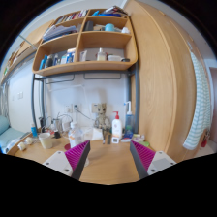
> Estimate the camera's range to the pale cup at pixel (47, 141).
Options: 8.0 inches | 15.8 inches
15.8 inches
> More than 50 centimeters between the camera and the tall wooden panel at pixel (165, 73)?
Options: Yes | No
No
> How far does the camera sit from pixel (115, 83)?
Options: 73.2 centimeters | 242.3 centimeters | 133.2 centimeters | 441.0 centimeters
73.2 centimeters
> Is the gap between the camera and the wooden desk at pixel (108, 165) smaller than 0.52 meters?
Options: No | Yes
Yes
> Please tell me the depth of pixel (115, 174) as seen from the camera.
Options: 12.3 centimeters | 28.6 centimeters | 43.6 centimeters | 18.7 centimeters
28.6 centimeters
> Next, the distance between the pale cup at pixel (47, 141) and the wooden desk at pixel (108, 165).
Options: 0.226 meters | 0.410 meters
0.410 meters
